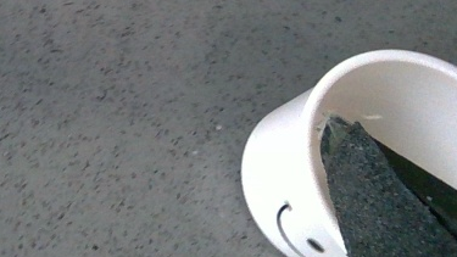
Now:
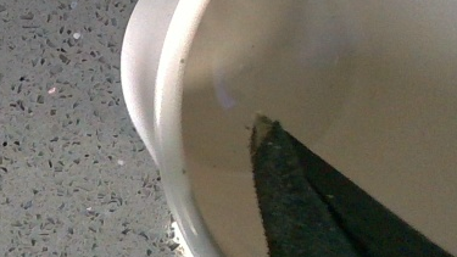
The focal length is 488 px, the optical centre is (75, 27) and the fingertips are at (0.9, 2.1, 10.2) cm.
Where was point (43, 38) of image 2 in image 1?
[199, 120]
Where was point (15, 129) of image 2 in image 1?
[165, 165]
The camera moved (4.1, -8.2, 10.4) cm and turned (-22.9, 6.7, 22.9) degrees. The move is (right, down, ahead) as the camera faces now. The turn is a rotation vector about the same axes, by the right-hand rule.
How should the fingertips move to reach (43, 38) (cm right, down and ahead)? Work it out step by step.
Same point in image 1: (199, 120)
Lens distortion: small
Without the rotation = (199, 120) rotated by (22.9, -6.7, -22.9) degrees = (130, -117)
Parallax in y = -117 - 38 = -155 px
Pixels from centre = -117 - 27 = -144 px
Depth = (focal length × move down - pixels from centre × move ahead) / parallax = (488 × (-8.2) - (-144) × 10.4) / (-155) = (-4001.6 - (-1497.6)) / (-155) = -2504 / (-155) = 16.2 cm
Right of the camera = (x - centre x) × depth / focal length = (43 - 75) × 16.2 / 488 = -1.1 cm
Down from the camera = (y - centre y) × depth / focal length = (38 - 27) × 16.2 / 488 = 0.4 cm
Offset = (right, down, depth) - fingertips = (-1.1, 0.4, 16.2) - (0.9, 2.1, 10.2) = (-2.0, -1.7, 6.0) cm
Between the fingers? no
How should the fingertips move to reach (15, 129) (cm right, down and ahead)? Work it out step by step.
Same point in image 1: (165, 165)
Lens distortion: small
Without the rotation = (165, 165) rotated by (22.9, -6.7, -22.9) degrees = (113, -63)
Parallax in y = -63 - 129 = -192 px
Pixels from centre = -63 - 27 = -90 px
Depth = (focal length × move down - pixels from centre × move ahead) / parallax = (488 × (-8.2) - (-90) × 10.4) / (-192) = (-4001.6 - (-936)) / (-192) = -3065.6 / (-192) = 16.0 cm
Right of the camera = (x - centre x) × depth / focal length = (15 - 75) × 16.0 / 488 = -2.0 cm
Down from the camera = (y - centre y) × depth / focal length = (129 - 27) × 16.0 / 488 = 3.3 cm
Offset = (right, down, depth) - fingertips = (-2.0, 3.3, 16.0) - (0.9, 2.1, 10.2) = (-2.9, 1.2, 5.8) cm
Between the fingers? no
